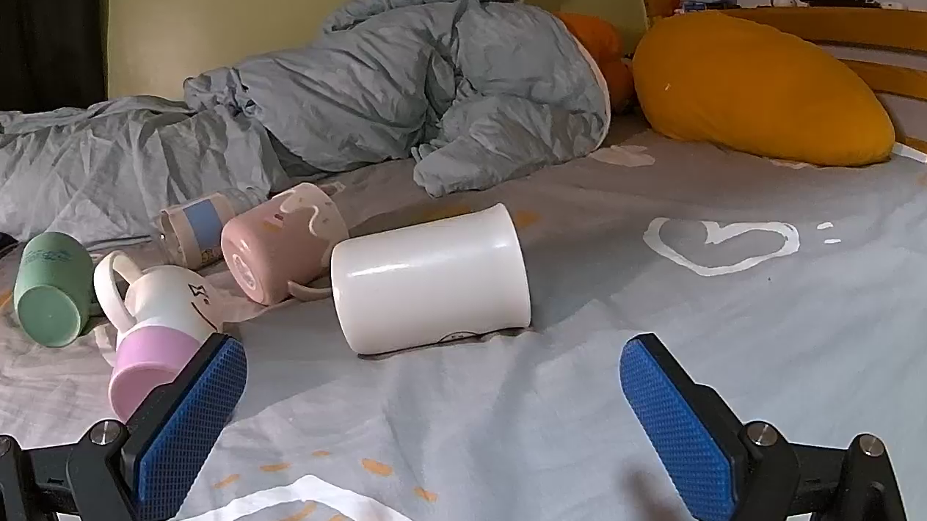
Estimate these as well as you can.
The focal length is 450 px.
1. Which half, top or bottom, does the handle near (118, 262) occupy after the frame is given a three-quarter turn anticlockwise?
A: bottom B: top
B: top
2. Considering only the handle and the pink mug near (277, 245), is the pink mug in the foreground or the background?
A: the foreground B: the background
B: the background
3. Reading the picture like a line of English text, which of the green cup near (53, 285) or the white cup near (448, 279) would you reach first?
A: the white cup B: the green cup
B: the green cup
4. Would a coin placed midway between the white cup near (448, 279) and the handle be on the right of the handle in the photo?
A: yes B: no
A: yes
5. If the pink mug and the green cup near (53, 285) swapped places, which one would move rightward in the picture, the pink mug or the green cup near (53, 285)?
A: the pink mug B: the green cup
B: the green cup
6. Comparing closeness to the camera, which of these claims is a mistake: the handle is nearer or the pink mug is nearer?
A: the handle is nearer B: the pink mug is nearer
B: the pink mug is nearer
